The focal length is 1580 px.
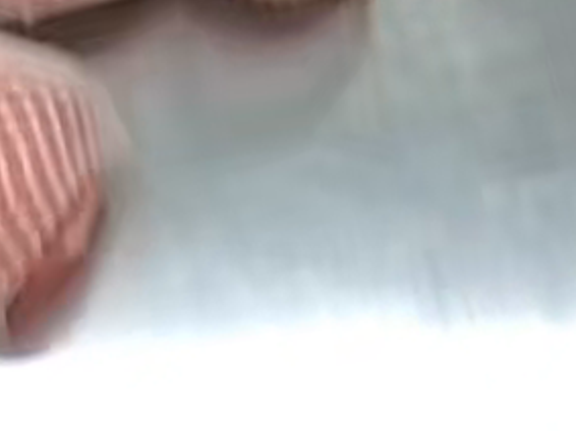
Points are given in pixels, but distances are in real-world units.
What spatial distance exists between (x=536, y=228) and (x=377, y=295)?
0.062m

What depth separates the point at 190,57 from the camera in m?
0.601

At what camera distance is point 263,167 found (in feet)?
1.917

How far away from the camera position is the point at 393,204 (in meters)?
0.574

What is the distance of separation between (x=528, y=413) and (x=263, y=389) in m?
0.090

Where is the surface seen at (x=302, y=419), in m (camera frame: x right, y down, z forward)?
(0.005, 0.069, 0.540)

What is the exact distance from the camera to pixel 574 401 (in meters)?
0.540

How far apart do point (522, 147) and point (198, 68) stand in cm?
12.5

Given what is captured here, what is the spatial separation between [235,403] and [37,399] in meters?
0.069

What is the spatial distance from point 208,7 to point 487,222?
0.136 metres

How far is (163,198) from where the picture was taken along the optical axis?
582mm

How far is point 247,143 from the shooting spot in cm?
58.8

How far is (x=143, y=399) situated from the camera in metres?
0.550

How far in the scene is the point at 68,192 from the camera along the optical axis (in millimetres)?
515

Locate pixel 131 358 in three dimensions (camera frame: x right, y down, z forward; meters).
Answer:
(-0.055, 0.050, 0.558)

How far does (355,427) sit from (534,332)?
0.070m

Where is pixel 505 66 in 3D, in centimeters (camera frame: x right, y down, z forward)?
(8.2, -5.6, 59.1)

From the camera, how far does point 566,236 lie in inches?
22.20
